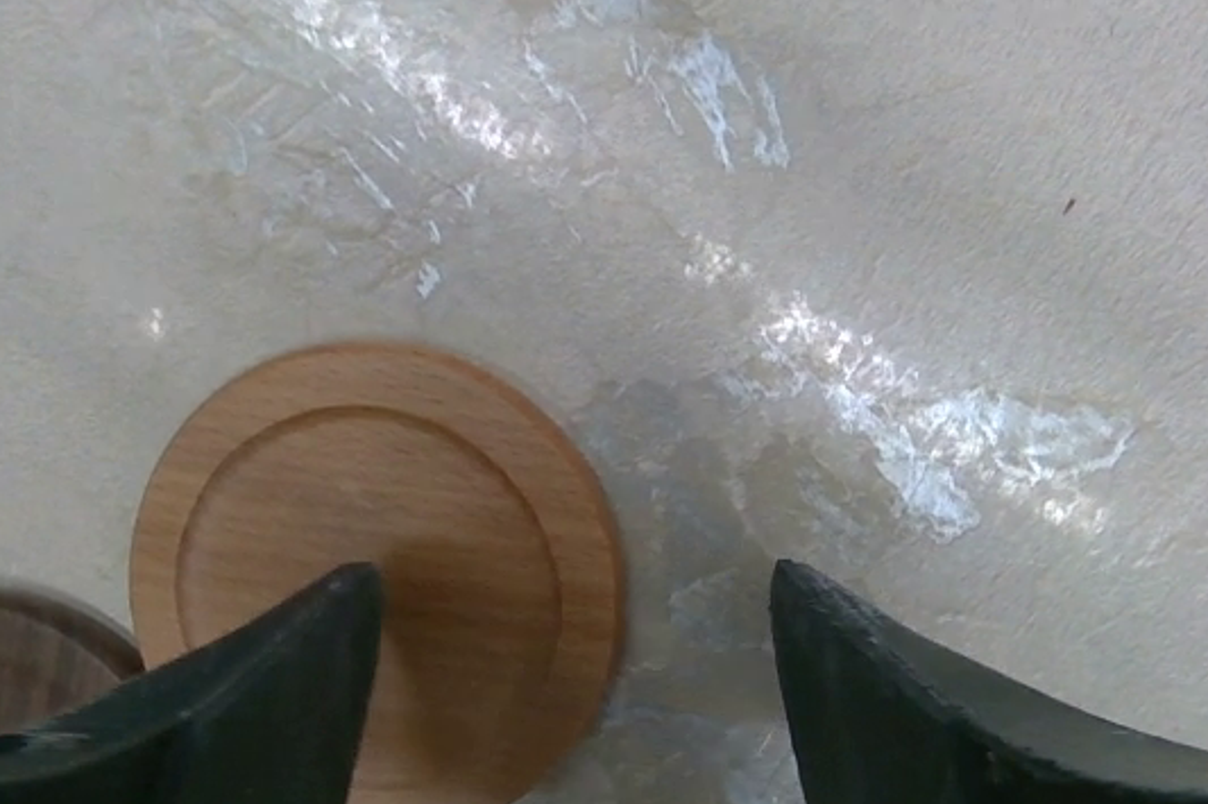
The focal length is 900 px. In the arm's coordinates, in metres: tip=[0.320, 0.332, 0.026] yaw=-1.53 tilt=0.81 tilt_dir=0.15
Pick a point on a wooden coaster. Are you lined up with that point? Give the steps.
Wooden coaster: pixel (388, 456)
Spot straight below the gripper: (574, 579)
Error right in the image ≈ -0.032 m
Error up in the image ≈ 0.021 m
Image right, in the arm's axes = (cos(yaw), sin(yaw)) = (cos(-1.53), sin(-1.53)) = (0.041, -0.999)
Image up, in the arm's axes = (-sin(yaw), cos(yaw)) = (0.999, 0.041)
Move = error right × image right + error up × image up = -0.032 × (0.041, -0.999) + 0.021 × (0.999, 0.041) = (0.020, 0.033) m
New position = tip + move = (0.320, 0.332) + (0.020, 0.033) = (0.340, 0.365) m
Length of the move = √(0.020² + 0.033²) = 0.039 m
Lined up (within 0.02 m)? 0.039 ≥ 0.02, so no
